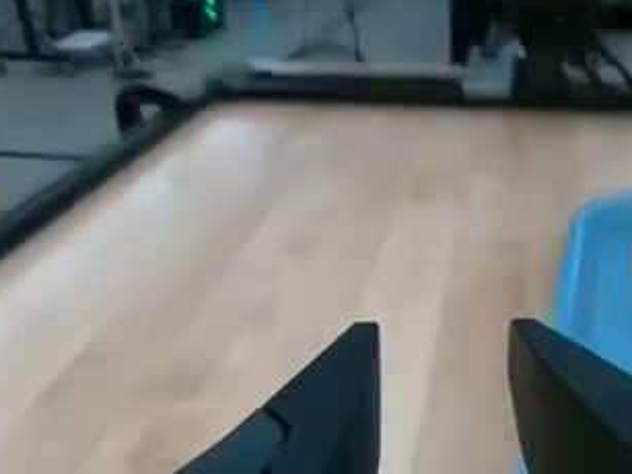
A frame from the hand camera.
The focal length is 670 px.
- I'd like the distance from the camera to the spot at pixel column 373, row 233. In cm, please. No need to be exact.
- It's about 46 cm away.
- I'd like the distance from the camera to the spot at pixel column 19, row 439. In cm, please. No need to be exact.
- It's about 31 cm away.
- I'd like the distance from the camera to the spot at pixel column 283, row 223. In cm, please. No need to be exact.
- It's about 49 cm away.
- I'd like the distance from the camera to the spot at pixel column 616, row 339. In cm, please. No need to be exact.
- It's about 34 cm away.
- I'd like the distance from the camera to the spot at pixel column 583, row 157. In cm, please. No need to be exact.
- It's about 56 cm away.
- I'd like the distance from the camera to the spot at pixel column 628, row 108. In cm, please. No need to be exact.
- It's about 65 cm away.
